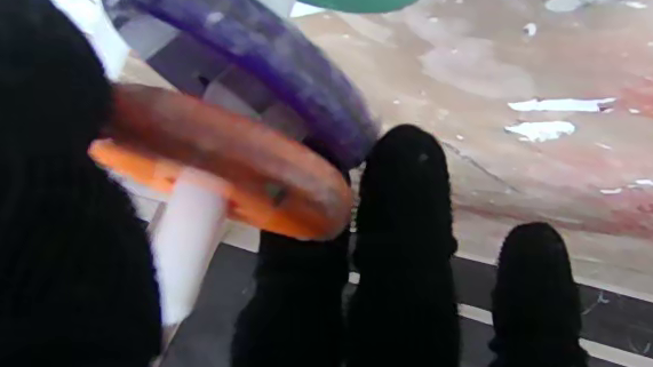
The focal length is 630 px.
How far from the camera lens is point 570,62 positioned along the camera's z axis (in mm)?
193

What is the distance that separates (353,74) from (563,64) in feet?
0.295

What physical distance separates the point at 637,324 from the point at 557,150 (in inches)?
12.47

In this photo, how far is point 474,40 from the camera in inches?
7.83

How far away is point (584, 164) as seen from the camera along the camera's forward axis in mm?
276

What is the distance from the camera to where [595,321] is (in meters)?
0.529

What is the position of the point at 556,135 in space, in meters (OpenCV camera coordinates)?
(0.094, -0.019, 0.252)

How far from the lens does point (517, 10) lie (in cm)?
17.3

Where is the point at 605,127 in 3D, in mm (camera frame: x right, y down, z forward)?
(105, -21, 230)

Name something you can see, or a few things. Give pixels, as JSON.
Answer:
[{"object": "purple ring", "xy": [235, 47]}]

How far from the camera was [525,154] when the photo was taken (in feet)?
0.939

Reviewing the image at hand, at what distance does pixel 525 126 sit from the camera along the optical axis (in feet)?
0.835

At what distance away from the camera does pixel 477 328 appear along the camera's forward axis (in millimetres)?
592

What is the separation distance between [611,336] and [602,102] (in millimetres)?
374
